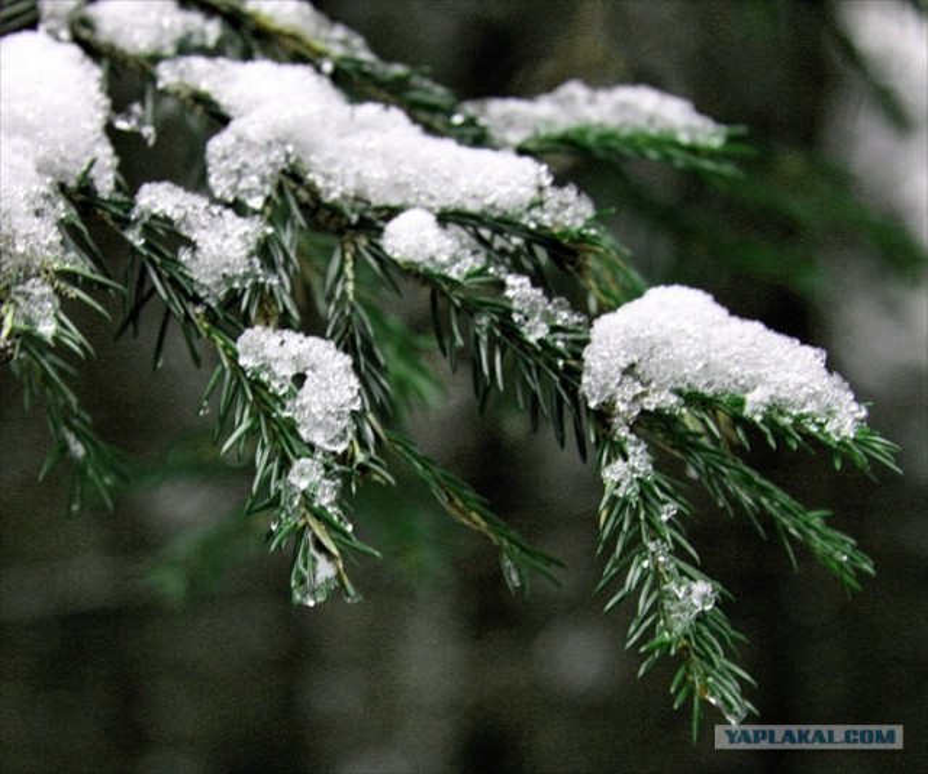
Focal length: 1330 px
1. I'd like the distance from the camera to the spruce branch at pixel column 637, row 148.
46.2 cm.
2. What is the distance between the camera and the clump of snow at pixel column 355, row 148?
41.1 cm.
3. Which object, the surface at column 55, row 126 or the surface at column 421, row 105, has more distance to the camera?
The surface at column 421, row 105.
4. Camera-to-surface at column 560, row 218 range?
40.3 cm.
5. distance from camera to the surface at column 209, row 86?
43.0 cm.
